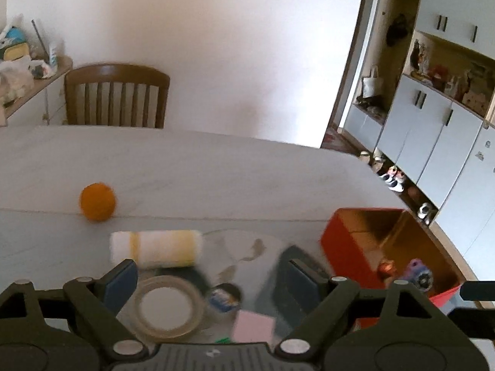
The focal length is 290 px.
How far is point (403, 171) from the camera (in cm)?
210.6
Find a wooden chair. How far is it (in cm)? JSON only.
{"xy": [118, 98], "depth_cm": 112.6}
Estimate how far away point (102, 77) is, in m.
1.042
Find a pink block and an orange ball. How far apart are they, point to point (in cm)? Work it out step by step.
Pink block: pixel (250, 326), depth ≈ 28.1 cm
Orange ball: pixel (97, 202), depth ≈ 36.3 cm
Offset across the image ≈ 23.5 cm
Depth offset = 36.3 - 28.1 = 8.2 cm
Distance = √(offset across the image² + depth offset²) = √(23.5² + 8.2²) = 24.9 cm
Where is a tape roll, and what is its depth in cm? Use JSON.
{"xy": [165, 309], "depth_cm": 27.6}
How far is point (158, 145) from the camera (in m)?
0.584
